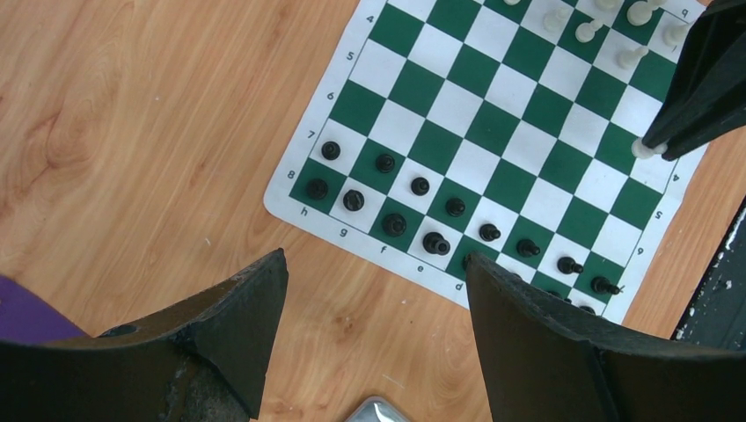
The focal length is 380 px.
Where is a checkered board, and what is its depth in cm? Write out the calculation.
Location: (506, 112)
Endpoints: (281, 161), (698, 161)
Span in pixels = 698 - 281 = 417 px
Physical span ≈ 37.5 cm
Distance = focal length · physical span / span in pixels = 380 · 37.5 / 417 = 34.2 cm
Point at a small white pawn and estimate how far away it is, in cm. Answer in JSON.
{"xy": [628, 59], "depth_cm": 33.3}
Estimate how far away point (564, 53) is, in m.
0.332
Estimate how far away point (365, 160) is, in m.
0.325
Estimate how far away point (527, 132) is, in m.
0.332
